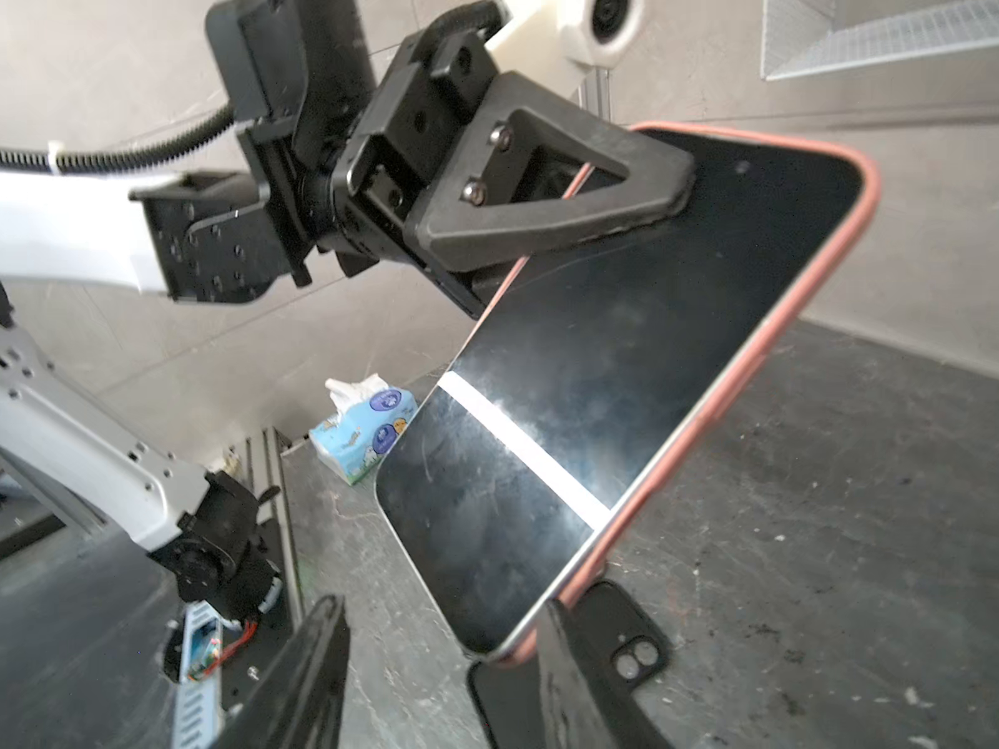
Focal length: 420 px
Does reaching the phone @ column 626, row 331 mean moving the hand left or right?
right

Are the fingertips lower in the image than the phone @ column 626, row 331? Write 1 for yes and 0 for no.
1

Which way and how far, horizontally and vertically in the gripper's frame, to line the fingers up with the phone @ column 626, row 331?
right 4.9cm; up 4.7cm

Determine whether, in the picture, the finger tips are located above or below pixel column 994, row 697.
above

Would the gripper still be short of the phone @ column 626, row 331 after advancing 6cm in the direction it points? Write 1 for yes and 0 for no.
0

